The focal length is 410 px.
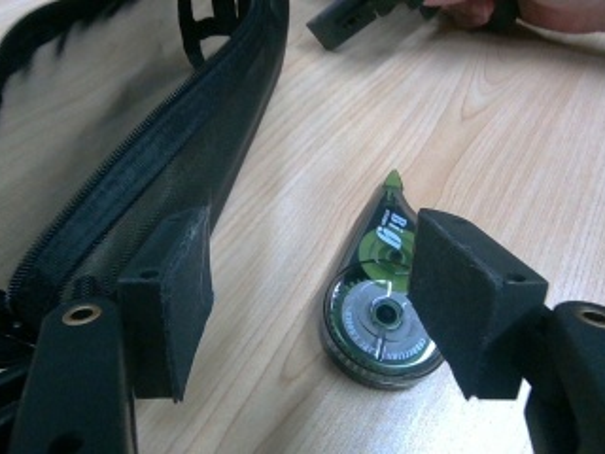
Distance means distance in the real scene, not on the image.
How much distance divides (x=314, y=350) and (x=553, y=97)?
0.231 meters

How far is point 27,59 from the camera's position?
13.7 centimetres

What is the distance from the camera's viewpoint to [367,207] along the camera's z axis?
0.673ft

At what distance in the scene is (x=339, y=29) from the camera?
0.269m

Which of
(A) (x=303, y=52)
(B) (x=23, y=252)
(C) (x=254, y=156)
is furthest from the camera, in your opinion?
(A) (x=303, y=52)

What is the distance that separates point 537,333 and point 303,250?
12.0 cm

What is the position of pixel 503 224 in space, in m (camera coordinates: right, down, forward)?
(0.097, -0.001, 0.206)

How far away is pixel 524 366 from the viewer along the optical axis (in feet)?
0.251

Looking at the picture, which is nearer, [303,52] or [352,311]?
[352,311]

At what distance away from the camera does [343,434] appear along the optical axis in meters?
0.143

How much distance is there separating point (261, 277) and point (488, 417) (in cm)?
10.0

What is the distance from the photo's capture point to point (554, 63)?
295 mm

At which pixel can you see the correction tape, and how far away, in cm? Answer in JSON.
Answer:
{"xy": [384, 292], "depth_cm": 16.2}

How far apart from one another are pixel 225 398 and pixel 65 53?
149mm

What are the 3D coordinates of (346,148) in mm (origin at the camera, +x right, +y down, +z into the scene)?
(24, -43, 228)

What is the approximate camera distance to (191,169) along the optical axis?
0.420ft

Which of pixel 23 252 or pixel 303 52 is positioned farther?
pixel 303 52

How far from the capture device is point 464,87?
0.885 feet
